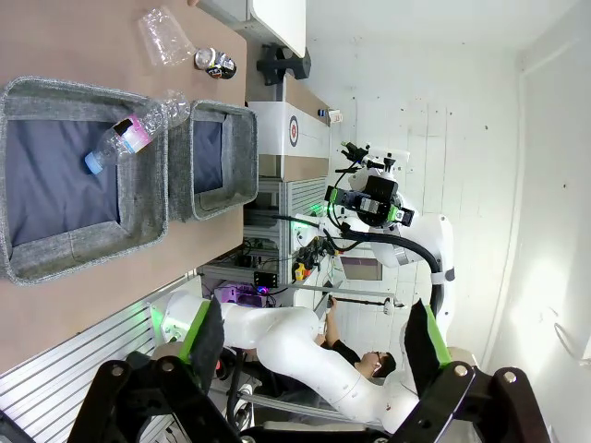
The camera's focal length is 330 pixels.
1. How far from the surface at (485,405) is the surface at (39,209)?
approximately 47.9 centimetres
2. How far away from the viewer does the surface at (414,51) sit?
approximately 286.1 centimetres
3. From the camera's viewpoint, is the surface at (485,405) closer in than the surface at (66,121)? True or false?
true
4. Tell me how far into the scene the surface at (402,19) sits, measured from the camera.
approximately 245.9 centimetres
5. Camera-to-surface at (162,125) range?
approximately 43.1 centimetres
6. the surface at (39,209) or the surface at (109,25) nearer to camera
the surface at (39,209)
